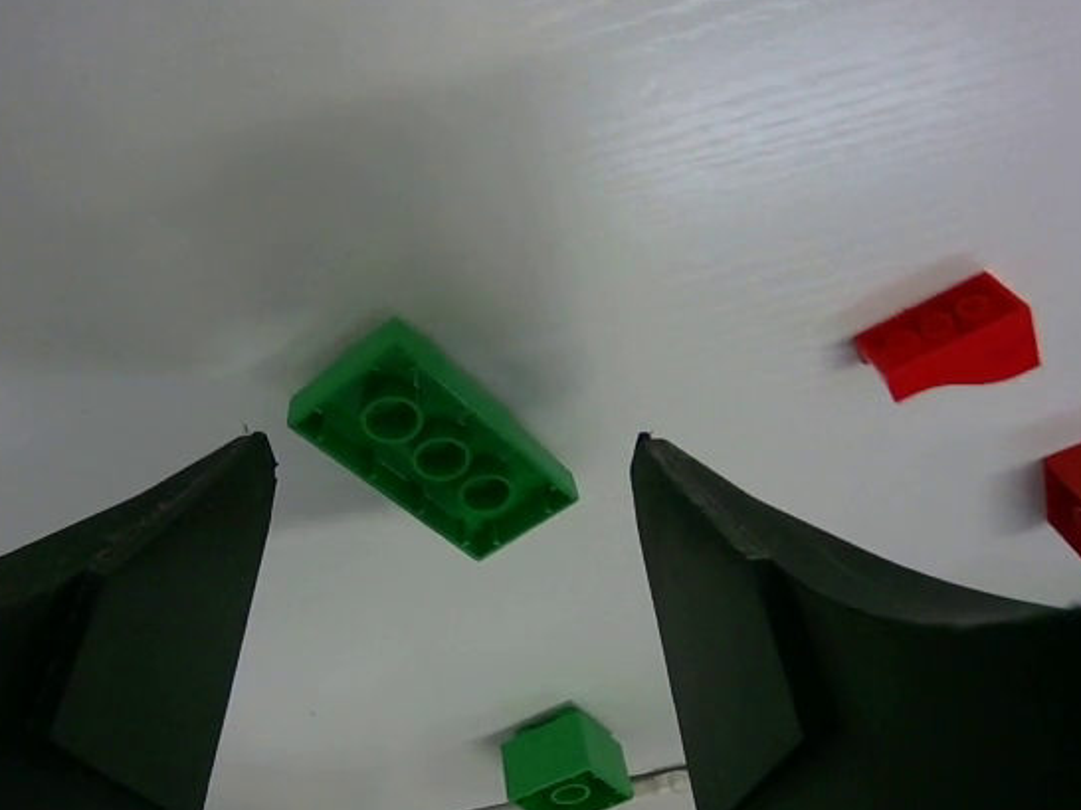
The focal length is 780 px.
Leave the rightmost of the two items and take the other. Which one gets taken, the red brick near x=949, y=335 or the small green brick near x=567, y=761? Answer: The small green brick.
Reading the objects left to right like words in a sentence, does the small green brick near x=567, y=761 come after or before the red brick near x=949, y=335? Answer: Before.
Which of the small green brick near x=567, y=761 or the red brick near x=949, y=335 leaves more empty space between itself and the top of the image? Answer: The small green brick.
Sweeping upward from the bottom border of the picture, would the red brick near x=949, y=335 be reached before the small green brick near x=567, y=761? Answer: No.
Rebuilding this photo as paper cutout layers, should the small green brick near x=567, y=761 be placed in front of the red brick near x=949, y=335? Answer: No.
